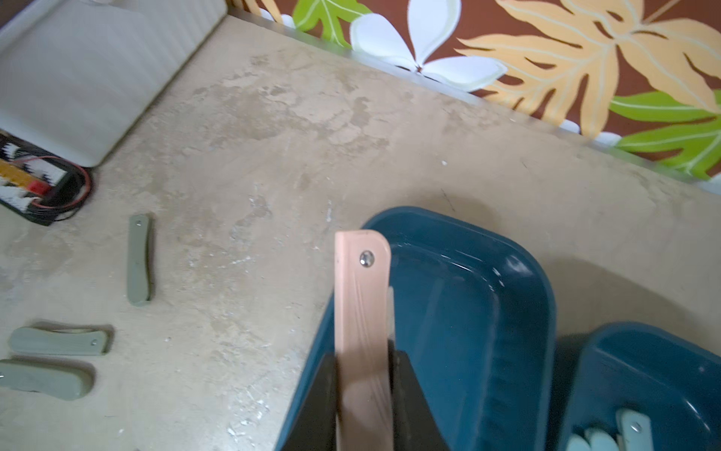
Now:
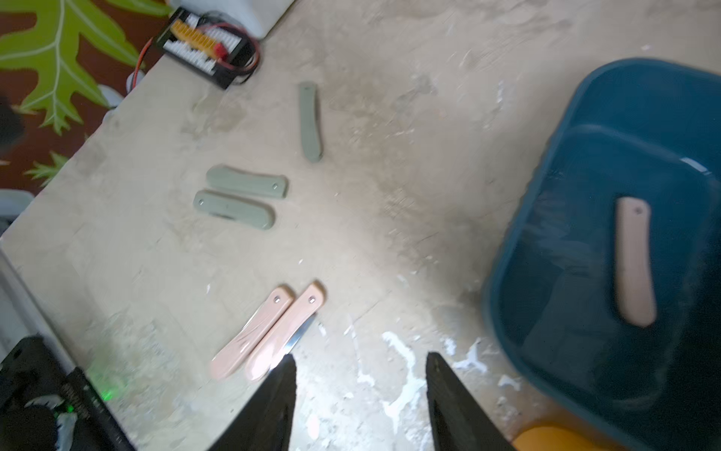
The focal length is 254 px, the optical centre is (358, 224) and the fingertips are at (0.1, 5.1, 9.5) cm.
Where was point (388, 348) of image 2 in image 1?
out of view
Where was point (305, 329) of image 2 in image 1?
out of view
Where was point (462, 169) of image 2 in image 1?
[294, 296]
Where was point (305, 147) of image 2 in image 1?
[131, 290]
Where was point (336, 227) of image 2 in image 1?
[164, 380]
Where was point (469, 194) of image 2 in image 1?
[300, 323]
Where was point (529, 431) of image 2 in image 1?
out of view
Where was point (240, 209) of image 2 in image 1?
[47, 379]
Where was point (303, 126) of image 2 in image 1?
[131, 265]
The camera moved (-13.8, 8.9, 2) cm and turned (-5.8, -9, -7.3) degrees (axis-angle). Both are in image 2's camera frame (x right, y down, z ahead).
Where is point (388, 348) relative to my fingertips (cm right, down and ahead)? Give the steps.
Same point in image 1: out of view, so can't triangulate
Depth ≈ 23.0 cm
Right of the camera ≈ 2.8 cm
Down from the camera ≈ 10.4 cm
Offset = (right, down, depth) − fingertips = (2.8, 10.4, 23.0) − (0.1, 5.1, 9.5) = (2.7, 5.3, 13.5) cm
Between the fingers? no
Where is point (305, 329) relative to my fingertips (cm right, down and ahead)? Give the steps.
Same point in image 1: out of view, so can't triangulate
Depth ≈ 24.5 cm
Right of the camera ≈ -5.1 cm
Down from the camera ≈ 9.4 cm
Offset = (right, down, depth) − fingertips = (-5.1, 9.4, 24.5) − (0.1, 5.1, 9.5) = (-5.2, 4.3, 15.0) cm
Between the fingers? no
